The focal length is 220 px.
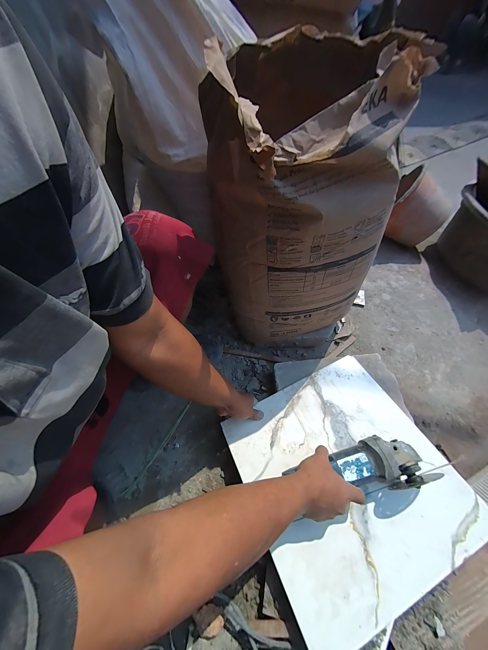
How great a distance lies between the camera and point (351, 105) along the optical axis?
10.90 inches

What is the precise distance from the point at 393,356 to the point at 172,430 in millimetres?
679

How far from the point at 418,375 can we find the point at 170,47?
2.972 feet

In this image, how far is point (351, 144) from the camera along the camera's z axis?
0.860 feet

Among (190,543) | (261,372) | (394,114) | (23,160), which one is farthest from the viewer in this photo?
(261,372)

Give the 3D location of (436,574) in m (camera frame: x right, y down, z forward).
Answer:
(0.324, 0.421, 0.375)

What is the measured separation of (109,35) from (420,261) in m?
1.061

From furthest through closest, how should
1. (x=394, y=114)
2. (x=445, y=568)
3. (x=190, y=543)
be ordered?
1. (x=445, y=568)
2. (x=394, y=114)
3. (x=190, y=543)

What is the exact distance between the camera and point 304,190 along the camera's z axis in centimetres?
30.6

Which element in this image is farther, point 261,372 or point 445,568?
point 261,372

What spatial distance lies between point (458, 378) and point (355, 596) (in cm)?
60.6

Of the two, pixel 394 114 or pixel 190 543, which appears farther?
pixel 394 114

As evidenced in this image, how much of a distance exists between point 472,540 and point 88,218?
28.99 inches

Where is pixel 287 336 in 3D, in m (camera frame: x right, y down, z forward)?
(0.124, 0.031, 0.632)

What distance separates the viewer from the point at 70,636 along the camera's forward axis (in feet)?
0.460

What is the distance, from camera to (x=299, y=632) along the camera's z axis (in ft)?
1.202

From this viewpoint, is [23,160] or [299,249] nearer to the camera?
[23,160]

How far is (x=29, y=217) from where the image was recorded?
148mm

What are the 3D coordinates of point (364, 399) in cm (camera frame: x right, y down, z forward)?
(29.0, 18.2, 53.8)

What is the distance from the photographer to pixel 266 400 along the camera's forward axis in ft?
1.847

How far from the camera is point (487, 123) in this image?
4.985 feet

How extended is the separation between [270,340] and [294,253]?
304 millimetres

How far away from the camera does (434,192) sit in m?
0.715
